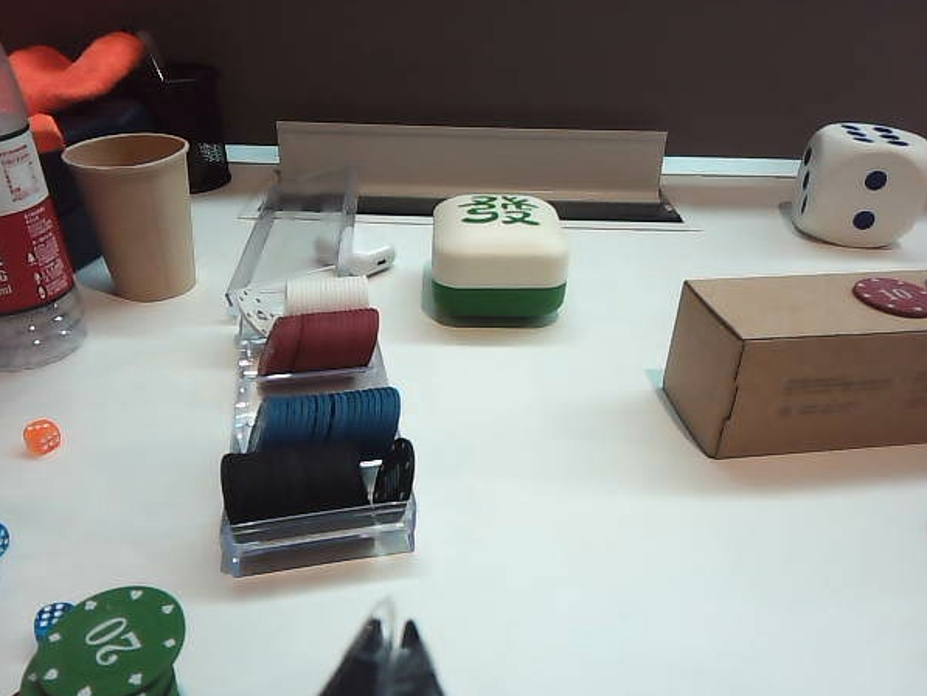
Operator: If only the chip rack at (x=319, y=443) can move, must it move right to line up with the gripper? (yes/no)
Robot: Yes
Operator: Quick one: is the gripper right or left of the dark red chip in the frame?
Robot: left
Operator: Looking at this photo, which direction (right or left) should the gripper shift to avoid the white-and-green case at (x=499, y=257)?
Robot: left
